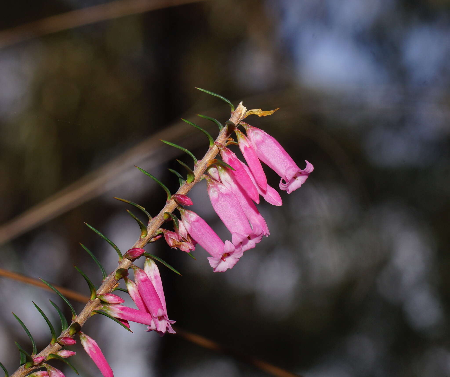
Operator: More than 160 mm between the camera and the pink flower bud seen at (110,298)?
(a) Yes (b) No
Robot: (b)
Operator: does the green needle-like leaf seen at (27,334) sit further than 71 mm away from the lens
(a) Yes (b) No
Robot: (a)
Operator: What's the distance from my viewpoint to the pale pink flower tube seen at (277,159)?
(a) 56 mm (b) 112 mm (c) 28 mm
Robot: (b)
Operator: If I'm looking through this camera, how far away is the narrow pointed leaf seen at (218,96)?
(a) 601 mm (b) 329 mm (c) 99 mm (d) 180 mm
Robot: (c)
